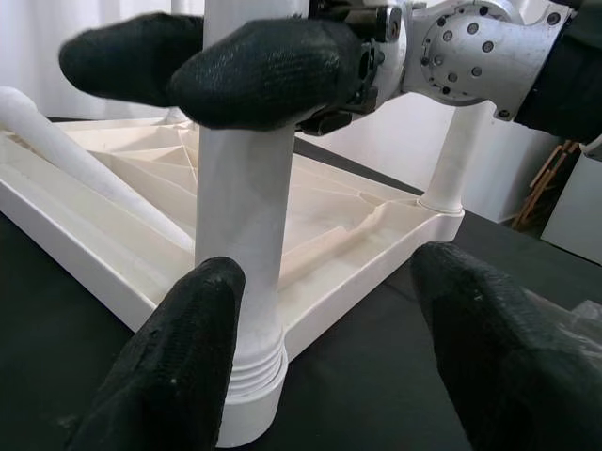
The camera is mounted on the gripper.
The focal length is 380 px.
Query: Give me the depth of the point at (187, 419). [inches]
Result: ~2.4 inches.
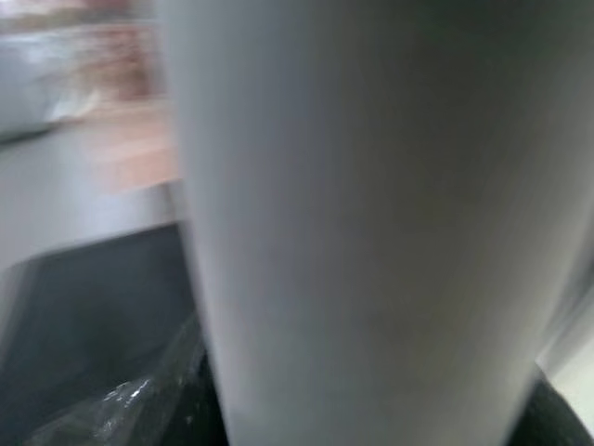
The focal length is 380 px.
Query: Give me the depth of the point at (355, 323). [inches]
Result: ~2.2 inches.
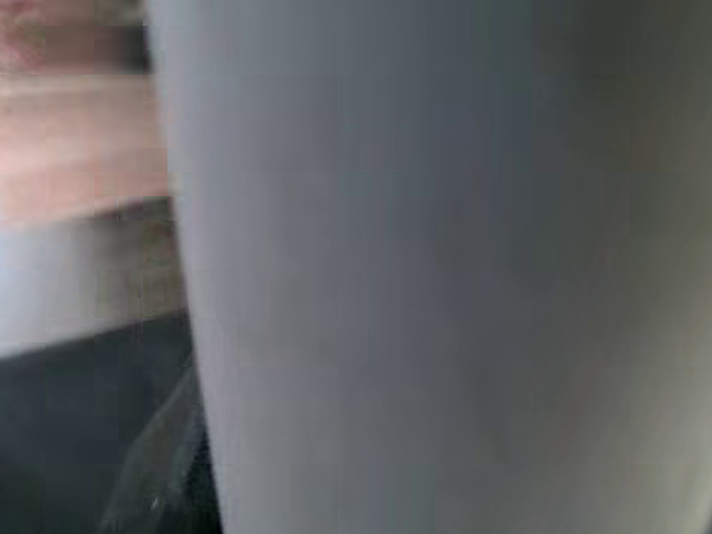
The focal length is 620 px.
Query: Give me the depth of the point at (688, 341). [inches]
Result: ~2.0 inches.
